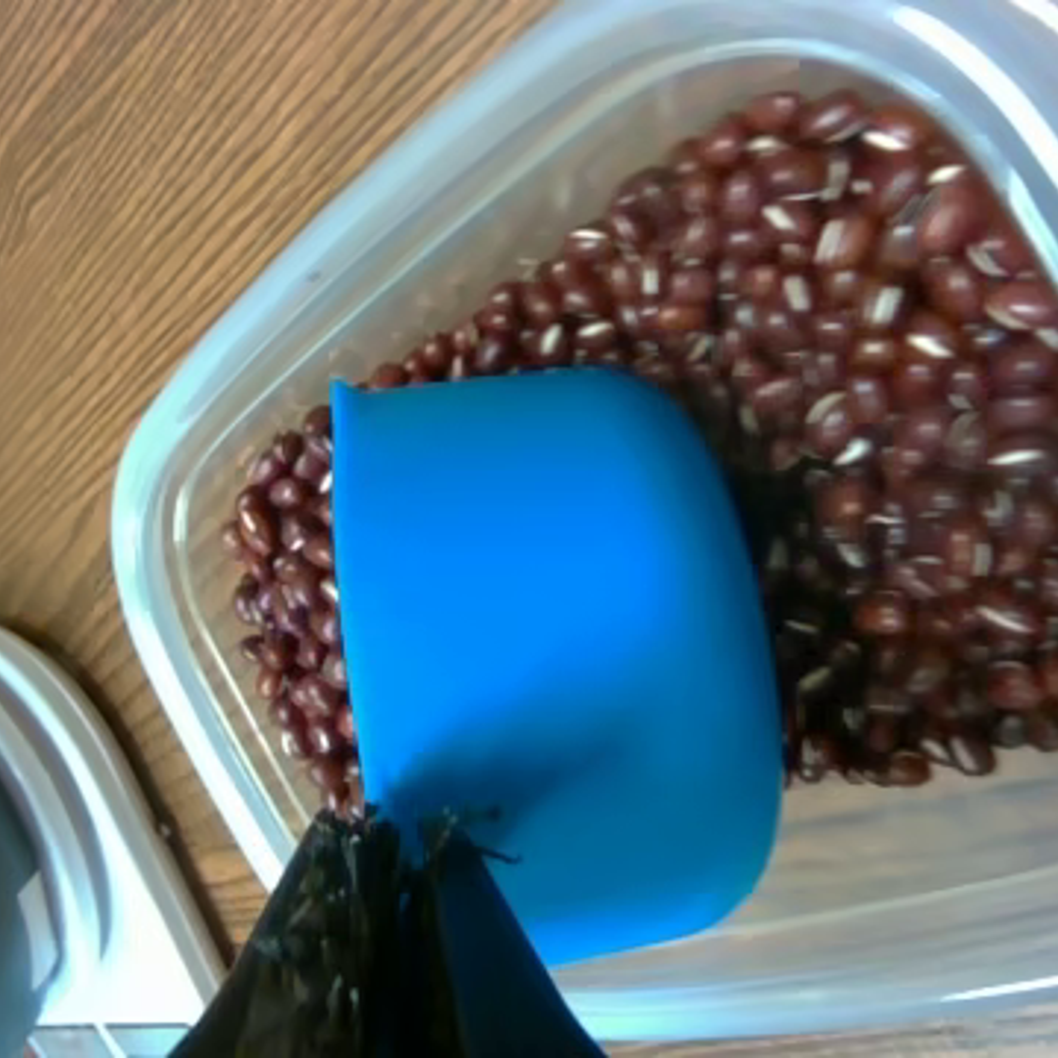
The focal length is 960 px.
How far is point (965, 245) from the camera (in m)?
0.106
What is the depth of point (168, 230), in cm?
25.1
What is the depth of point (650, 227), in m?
0.129
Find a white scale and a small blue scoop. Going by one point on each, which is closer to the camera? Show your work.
White scale: at (113, 921), depth ≈ 32.5 cm
Small blue scoop: at (556, 642), depth ≈ 10.1 cm
Compare the depths: 10.1 < 32.5
Answer: small blue scoop
